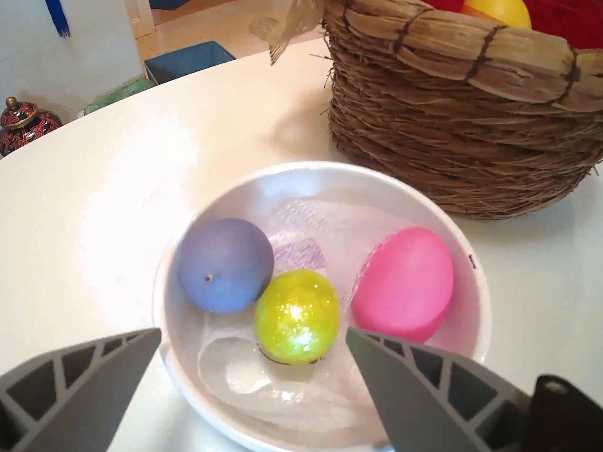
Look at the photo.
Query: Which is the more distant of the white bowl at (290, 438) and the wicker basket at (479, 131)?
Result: The wicker basket
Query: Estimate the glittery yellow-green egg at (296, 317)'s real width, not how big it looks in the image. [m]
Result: About 0.035 m
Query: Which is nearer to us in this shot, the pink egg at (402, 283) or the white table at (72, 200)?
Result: The pink egg
